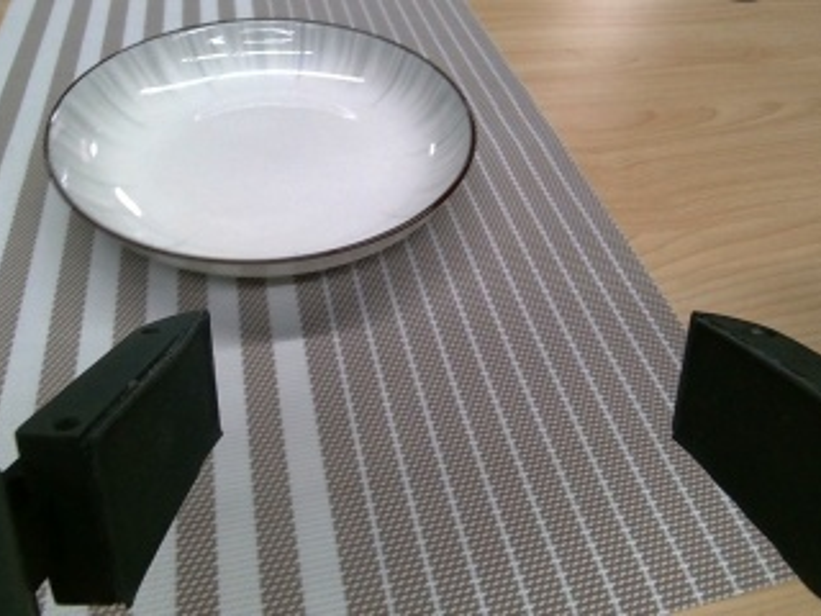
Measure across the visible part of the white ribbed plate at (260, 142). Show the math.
Physical size ≈ 17.2 cm
Edge pixels: (47, 148), (473, 148)
Apparent size = 473 - 47 = 426 px
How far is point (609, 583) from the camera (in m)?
0.162
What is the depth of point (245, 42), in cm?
29.4
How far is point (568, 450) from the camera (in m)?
0.188
